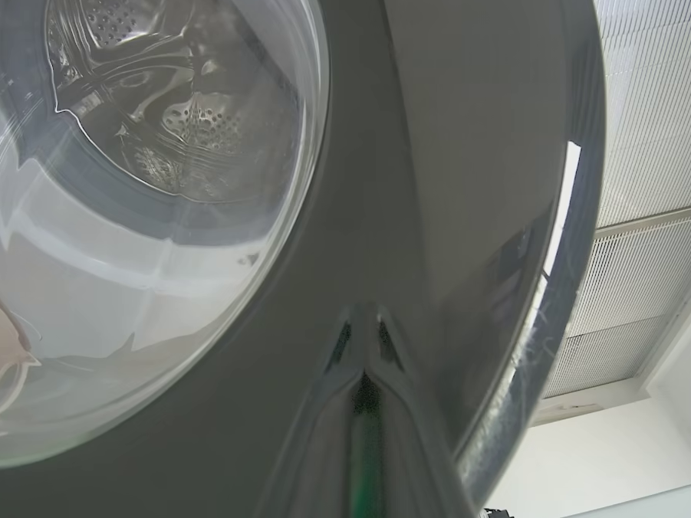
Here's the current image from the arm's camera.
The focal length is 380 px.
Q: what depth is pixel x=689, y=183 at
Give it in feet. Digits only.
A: 5.3
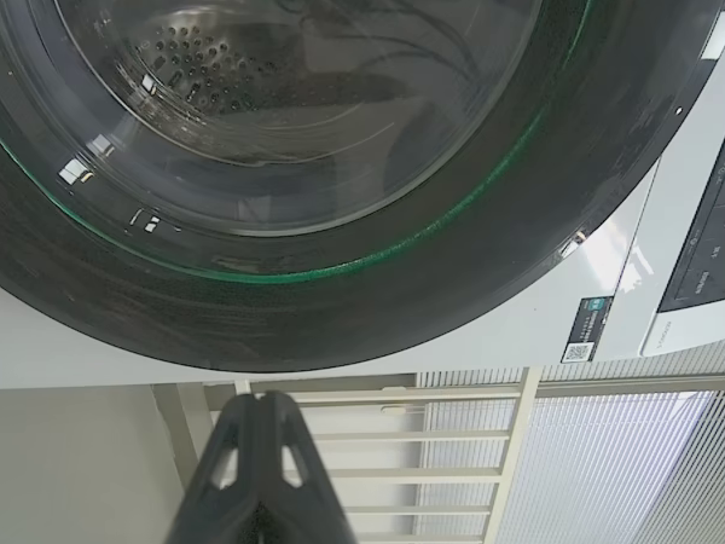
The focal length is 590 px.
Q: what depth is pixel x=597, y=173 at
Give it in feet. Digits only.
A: 1.2
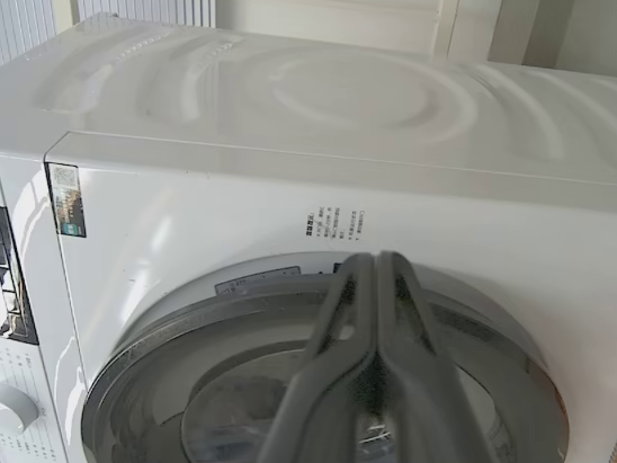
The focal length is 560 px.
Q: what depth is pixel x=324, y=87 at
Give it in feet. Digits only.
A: 2.1
